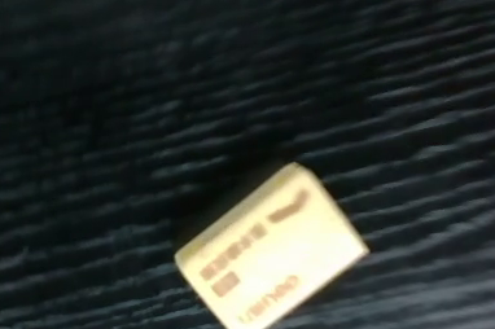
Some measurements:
Q1. Any idea how wide the eraser near (x=276, y=246) is? (Unit: metres) No need to be exact. Number only.
A1. 0.03

Q2. Please tell me the depth of the eraser near (x=276, y=246) as seen from the camera. (Unit: metres) No need to be exact. Number only.
A2. 0.16

